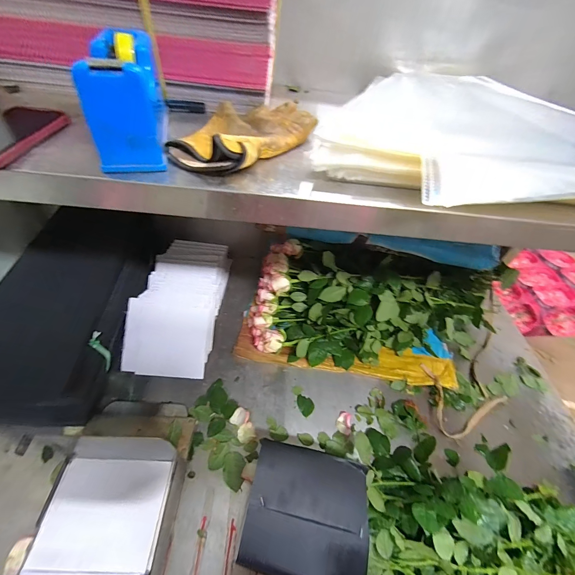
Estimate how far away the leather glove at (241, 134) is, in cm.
38.8
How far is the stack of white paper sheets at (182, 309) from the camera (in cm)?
76.8
